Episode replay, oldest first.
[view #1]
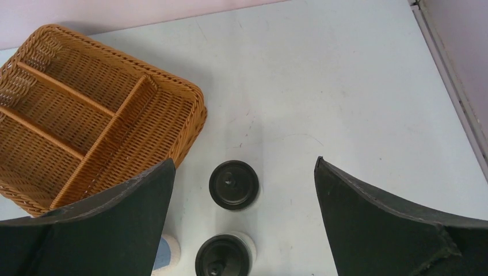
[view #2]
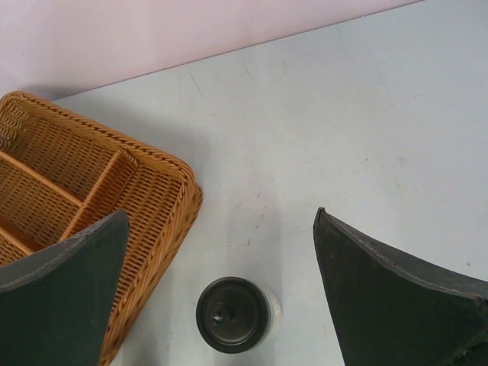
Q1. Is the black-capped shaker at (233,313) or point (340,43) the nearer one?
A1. black-capped shaker at (233,313)

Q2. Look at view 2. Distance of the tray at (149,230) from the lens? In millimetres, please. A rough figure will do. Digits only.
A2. 434

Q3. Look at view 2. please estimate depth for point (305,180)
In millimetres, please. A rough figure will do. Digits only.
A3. 420

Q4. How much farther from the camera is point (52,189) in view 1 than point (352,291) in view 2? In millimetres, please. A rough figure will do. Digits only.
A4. 319

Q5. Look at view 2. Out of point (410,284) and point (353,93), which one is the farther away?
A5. point (353,93)

